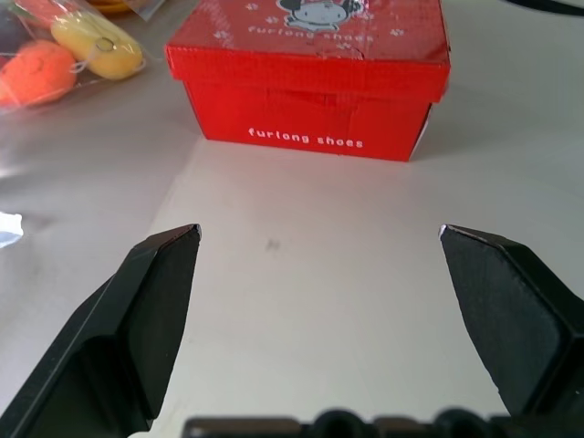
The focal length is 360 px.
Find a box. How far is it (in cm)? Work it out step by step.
Location: (333, 77)
Opposite edges: (182, 80), (446, 80)
Size in the image = 446 − 182 = 264 px
Physical size ≈ 18.2 cm
Depth = focal length × physical size / size in the image = 360 × 18.2 / 264 = 24.8 cm
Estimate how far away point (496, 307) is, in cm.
7.7
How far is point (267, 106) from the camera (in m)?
0.27
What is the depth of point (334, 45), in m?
0.24
